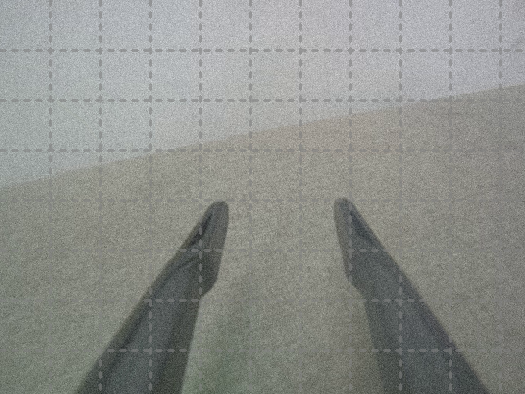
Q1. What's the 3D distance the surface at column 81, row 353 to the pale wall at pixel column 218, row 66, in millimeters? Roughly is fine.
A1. 425 mm

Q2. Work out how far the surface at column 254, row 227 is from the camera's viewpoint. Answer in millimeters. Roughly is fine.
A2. 168 mm

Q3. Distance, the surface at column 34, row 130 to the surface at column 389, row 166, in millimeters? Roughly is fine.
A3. 535 mm

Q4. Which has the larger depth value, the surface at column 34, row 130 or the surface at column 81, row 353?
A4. the surface at column 34, row 130

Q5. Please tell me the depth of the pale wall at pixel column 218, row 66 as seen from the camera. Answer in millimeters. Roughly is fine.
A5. 441 mm

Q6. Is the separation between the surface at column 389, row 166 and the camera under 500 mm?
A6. yep

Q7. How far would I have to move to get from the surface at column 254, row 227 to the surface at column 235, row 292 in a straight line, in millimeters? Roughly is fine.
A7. 45 mm

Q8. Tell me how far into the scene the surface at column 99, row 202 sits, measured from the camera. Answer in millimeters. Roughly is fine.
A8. 224 mm

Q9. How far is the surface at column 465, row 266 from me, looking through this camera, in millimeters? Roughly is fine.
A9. 121 mm

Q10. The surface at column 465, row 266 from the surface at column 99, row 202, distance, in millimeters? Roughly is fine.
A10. 252 mm

